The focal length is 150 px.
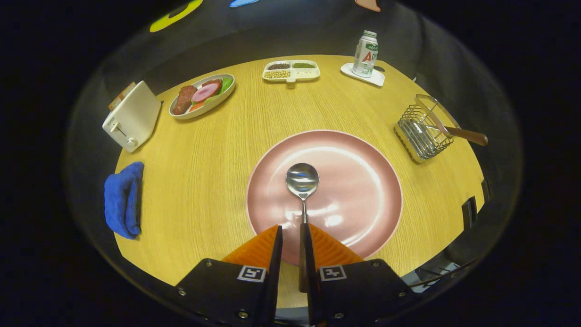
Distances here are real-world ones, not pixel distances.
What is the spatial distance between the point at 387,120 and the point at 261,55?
0.538 metres

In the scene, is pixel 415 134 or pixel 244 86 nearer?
pixel 415 134

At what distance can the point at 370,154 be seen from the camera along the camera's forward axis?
8.06 inches

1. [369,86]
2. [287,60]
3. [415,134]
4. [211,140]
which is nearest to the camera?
[415,134]

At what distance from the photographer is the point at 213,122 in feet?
0.963

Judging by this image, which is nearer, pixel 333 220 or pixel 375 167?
pixel 333 220

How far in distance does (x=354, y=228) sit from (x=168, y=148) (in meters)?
0.399

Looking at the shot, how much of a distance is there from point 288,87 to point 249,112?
13.5cm

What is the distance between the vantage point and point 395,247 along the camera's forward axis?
0.146 meters

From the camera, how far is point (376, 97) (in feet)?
1.072

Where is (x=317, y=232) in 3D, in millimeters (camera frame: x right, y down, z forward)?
(24, 71, 124)

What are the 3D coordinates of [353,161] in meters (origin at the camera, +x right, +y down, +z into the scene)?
(0.092, -0.004, 0.213)

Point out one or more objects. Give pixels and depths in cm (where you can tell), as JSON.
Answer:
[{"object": "fork", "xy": [464, 133]}, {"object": "pink plate", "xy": [362, 180], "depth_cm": 19.9}, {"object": "metal spoon", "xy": [302, 181], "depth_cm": 19.0}, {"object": "food dish", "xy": [202, 96], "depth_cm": 30.8}, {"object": "blue cloth", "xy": [124, 198]}, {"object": "coaster", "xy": [375, 79], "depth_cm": 38.0}]

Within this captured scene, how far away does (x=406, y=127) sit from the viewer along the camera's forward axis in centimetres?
22.1

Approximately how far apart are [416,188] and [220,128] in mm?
382

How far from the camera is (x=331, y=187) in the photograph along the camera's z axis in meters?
0.198

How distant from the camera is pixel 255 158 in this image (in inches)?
9.44

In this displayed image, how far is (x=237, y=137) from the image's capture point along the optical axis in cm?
26.5
